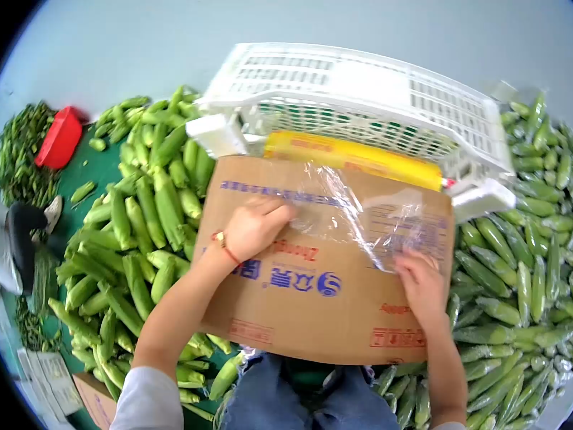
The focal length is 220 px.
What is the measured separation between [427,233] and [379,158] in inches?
7.56

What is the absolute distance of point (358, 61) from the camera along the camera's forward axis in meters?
0.288

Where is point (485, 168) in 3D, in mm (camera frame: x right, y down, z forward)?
(356, -86, 270)

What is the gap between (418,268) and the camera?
29.2 cm

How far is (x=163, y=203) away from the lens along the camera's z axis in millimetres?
584

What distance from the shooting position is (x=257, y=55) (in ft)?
1.037

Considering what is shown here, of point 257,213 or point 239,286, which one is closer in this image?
point 257,213

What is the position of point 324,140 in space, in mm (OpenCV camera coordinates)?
(85, -170, 480)

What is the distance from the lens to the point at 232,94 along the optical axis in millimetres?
294

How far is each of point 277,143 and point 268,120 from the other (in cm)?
12.0

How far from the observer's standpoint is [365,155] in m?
0.448

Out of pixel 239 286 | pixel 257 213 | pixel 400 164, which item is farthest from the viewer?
pixel 400 164

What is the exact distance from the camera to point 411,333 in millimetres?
304

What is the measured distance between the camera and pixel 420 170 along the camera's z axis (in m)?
0.417

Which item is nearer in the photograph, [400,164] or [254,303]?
[254,303]

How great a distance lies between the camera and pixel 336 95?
0.875ft

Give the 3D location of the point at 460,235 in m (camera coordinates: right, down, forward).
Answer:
(0.569, 0.071, 0.562)

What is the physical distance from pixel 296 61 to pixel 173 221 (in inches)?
20.01

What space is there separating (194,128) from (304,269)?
29.3 centimetres

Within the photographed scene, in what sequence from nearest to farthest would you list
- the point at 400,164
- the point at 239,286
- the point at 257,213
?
the point at 257,213
the point at 239,286
the point at 400,164

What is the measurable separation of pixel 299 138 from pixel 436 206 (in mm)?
328

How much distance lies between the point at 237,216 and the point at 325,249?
0.151 metres
